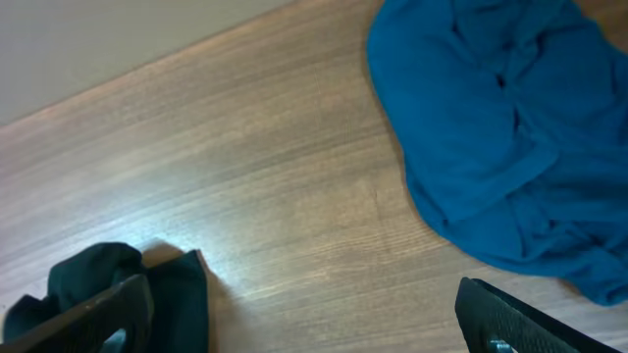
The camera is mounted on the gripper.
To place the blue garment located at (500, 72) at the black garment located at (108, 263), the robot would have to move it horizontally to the left in the image.
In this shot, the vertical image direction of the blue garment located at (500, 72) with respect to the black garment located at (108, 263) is up.
